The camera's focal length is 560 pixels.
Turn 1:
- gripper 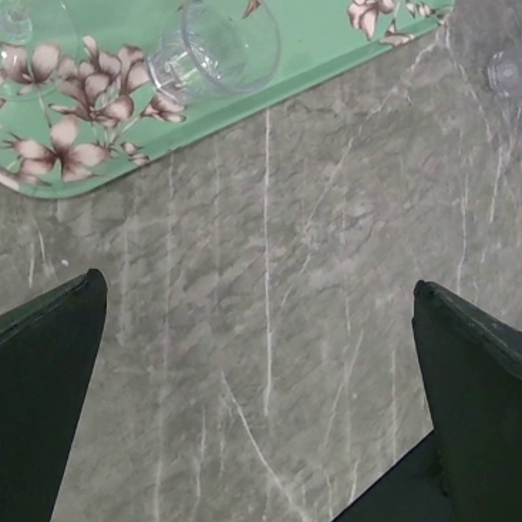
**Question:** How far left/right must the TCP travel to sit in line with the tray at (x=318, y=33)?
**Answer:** Measured left/right from the fingertips, the tray at (x=318, y=33) sits 3.2cm to the right.

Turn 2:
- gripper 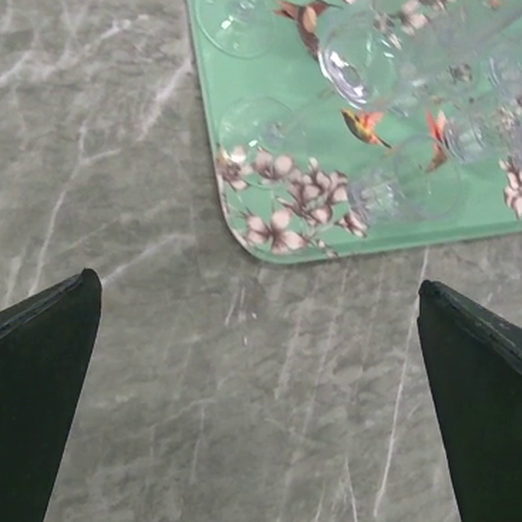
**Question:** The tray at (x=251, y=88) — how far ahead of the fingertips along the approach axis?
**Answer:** The fingertips would draw level with the tray at (x=251, y=88) after a forward move of 27.3cm.

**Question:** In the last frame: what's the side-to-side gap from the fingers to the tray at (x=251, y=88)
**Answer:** The left/right displacement of the tray at (x=251, y=88) relative to the tool tip is 2.0cm to the left.

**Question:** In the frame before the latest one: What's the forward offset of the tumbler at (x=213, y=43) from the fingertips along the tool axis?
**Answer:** Along where the gripper points, the separation between its tips and the tumbler at (x=213, y=43) is 24.9cm.

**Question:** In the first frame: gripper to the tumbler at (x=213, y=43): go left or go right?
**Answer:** The tumbler at (x=213, y=43) is positioned to the gripper's left.

